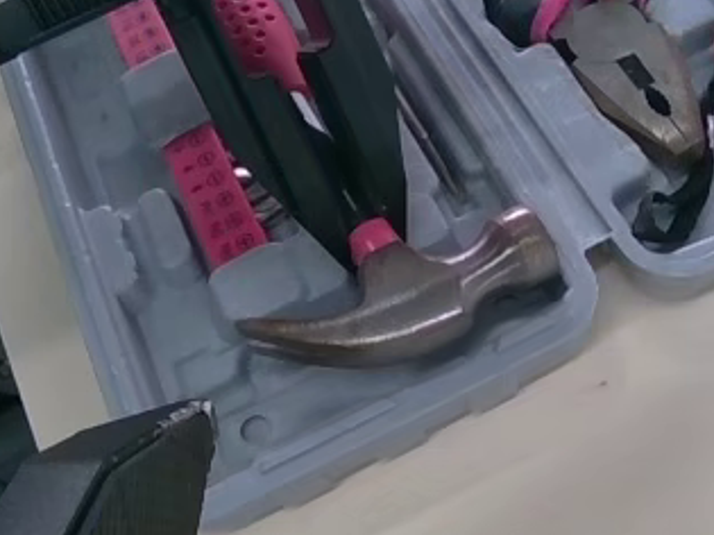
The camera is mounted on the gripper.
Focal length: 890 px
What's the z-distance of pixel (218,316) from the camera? 23.6 cm
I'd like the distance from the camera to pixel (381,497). 21.4 cm
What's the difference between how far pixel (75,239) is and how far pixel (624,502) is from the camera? 5.0 cm
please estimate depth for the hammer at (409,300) 21.9 cm
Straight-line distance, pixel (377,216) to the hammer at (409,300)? 2.2 cm
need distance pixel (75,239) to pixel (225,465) 7.7 cm
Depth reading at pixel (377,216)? 21.7 cm
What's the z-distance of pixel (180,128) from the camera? 26.1 cm
